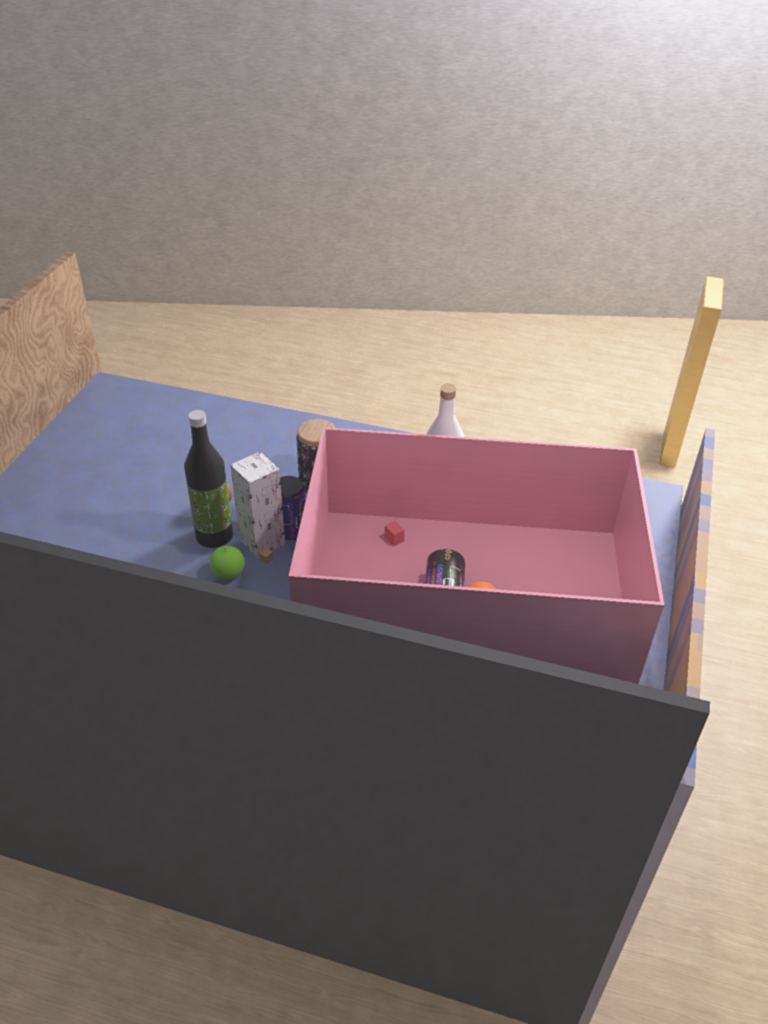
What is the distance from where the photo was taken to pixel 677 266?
404.4 centimetres

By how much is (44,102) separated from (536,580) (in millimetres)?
3019

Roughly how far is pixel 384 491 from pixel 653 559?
1.889ft

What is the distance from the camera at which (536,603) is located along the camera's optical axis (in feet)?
4.904

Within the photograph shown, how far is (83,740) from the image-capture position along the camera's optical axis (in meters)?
1.755

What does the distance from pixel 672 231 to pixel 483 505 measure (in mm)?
2572

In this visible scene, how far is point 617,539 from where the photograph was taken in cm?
185.7

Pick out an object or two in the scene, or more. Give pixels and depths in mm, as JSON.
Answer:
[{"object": "can", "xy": [292, 505], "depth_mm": 1815}, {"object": "block", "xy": [394, 533], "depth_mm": 1848}]

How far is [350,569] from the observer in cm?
181.9

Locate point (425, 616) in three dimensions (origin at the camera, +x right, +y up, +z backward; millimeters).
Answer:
(69, -173, -1540)

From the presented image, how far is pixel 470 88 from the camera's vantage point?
3573 millimetres

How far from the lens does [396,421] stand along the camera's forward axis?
11.812 feet

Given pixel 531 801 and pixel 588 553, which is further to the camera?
pixel 588 553

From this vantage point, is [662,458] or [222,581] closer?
[222,581]

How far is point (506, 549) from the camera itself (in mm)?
1868

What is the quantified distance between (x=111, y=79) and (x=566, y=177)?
1.834 m

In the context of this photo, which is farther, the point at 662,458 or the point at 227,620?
the point at 662,458

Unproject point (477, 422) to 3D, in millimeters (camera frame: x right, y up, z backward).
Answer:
(362, 347, -3604)
